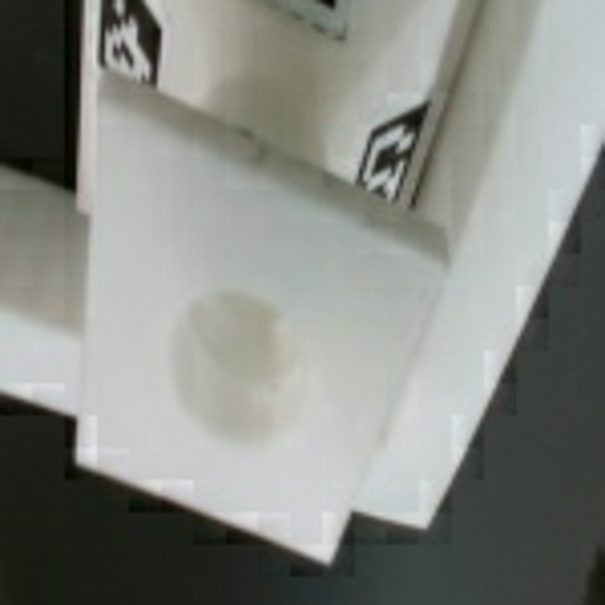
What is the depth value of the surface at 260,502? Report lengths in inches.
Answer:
5.2 in
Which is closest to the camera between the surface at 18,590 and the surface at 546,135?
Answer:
the surface at 546,135
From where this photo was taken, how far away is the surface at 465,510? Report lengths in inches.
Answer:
9.4 in
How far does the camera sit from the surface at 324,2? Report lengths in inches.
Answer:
5.1 in
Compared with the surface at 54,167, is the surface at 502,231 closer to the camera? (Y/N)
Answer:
Y
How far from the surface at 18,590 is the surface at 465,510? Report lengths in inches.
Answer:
7.7 in
